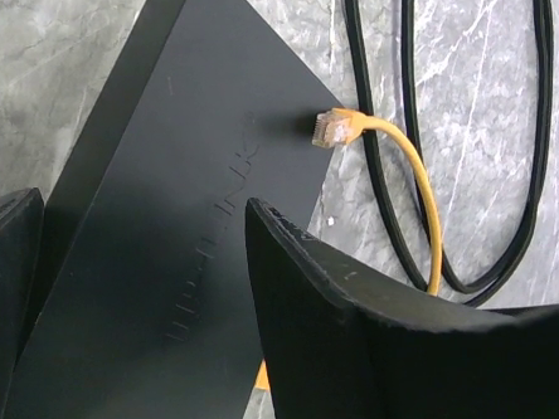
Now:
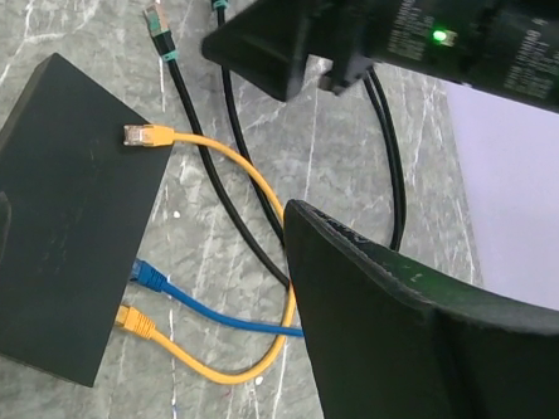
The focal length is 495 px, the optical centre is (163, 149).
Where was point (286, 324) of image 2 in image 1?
hidden
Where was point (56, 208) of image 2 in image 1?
[215, 270]
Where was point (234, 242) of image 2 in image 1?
[384, 245]
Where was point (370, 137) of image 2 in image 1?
[527, 83]
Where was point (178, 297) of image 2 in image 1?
hidden
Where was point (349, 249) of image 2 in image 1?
on the gripper
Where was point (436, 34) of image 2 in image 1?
out of view
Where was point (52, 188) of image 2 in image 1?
[211, 239]
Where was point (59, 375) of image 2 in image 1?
out of view
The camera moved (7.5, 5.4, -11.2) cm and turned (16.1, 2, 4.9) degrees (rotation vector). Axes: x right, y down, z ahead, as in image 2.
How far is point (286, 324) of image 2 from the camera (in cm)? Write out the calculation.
Match in image 1: hidden, so can't triangulate
Estimated depth ~ 39.5 cm
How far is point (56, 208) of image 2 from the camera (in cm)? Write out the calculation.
Match in image 1: (215, 270)
Lens distortion: small
With the camera's turn undone = (215, 270) rotated by (-16.1, -2, -4.9) degrees = (220, 427)
Parallax in y = 427 - 208 = 219 px
Pixels from centre = 427 - 149 = 278 px
Depth = (focal length * move down - pixels from centre * move ahead) / parallax = (495 * 5.4 - 278 * (-11.2)) / 219 = (2673 - (-3113.6)) / 219 = 5786.6 / 219 = 26.4 cm
